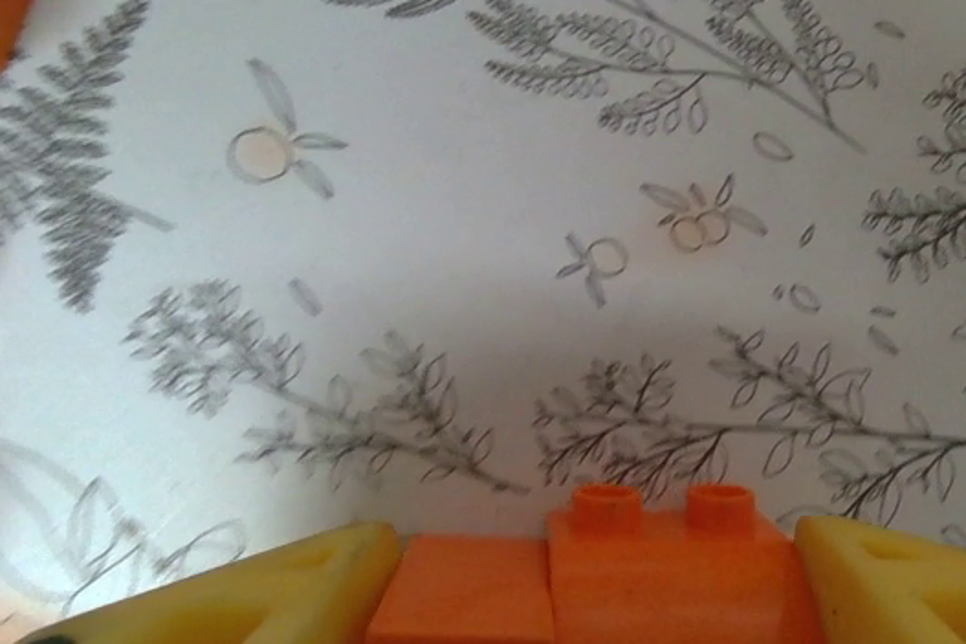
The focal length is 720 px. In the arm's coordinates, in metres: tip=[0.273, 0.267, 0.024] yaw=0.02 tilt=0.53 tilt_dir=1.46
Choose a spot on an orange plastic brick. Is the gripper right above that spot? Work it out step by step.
Orange plastic brick: pixel (684, 611)
Going straight down, the gripper lands at: (599, 553)
Gap right in the picture ≈ 0.009 m
Gap up in the picture ≈ -0.003 m
Picture right, in the arm's axes = (cos(yaw), sin(yaw)) = (cos(0.02), sin(0.02)) = (1.000, 0.020)
Picture up, in the arm's axes = (-sin(yaw), cos(yaw)) = (-0.020, 1.000)
Move = gap right × picture right + gap up × picture up = 0.009 × (1.000, 0.020) + (-0.003) × (-0.020, 1.000) = (0.009, -0.003) m
New position = tip + move = (0.273, 0.267) + (0.009, -0.003) = (0.282, 0.264) m
Length of the move = √(0.009² + (-0.003)²) = 0.009 m
Lined up (within 0.02 m)? 0.009 < 0.02, so yes
